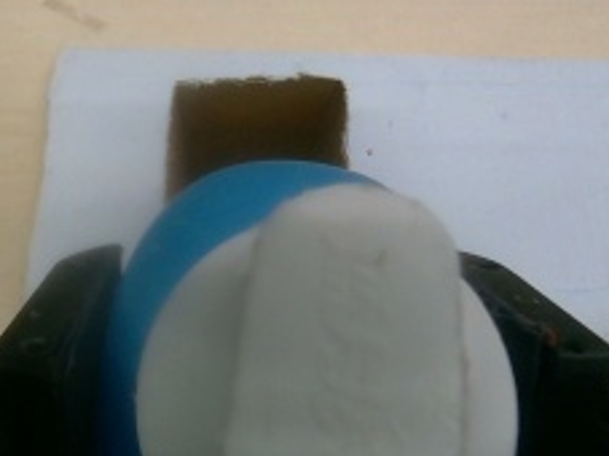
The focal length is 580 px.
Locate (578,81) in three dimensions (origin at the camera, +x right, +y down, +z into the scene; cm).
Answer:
(23.3, -12.6, 54.7)

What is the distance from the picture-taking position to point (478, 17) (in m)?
0.562

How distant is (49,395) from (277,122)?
0.298m

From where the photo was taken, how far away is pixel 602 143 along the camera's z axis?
0.532m

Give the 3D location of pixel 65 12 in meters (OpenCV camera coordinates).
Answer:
(-0.222, -0.202, 0.523)

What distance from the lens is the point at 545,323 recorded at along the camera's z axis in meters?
0.085

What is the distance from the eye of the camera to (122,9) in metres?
0.529

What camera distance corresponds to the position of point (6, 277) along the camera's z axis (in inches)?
17.97

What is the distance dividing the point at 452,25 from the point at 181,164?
0.343 m

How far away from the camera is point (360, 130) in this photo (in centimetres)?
51.1

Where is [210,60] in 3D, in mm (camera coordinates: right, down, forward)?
(-85, -149, 519)

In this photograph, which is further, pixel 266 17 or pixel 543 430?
pixel 266 17

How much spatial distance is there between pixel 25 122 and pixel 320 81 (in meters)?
0.299

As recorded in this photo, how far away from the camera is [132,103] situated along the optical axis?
0.496 metres

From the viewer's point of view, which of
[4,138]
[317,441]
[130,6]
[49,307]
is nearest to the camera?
[317,441]

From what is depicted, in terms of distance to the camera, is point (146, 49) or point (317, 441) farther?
point (146, 49)

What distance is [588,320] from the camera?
490mm

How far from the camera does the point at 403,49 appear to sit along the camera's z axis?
0.545 m

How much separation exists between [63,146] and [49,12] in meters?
0.140

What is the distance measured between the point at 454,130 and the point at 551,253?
127 millimetres

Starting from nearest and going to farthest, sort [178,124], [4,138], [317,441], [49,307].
[317,441]
[49,307]
[178,124]
[4,138]

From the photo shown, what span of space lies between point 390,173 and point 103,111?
0.824ft

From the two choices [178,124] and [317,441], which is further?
[178,124]
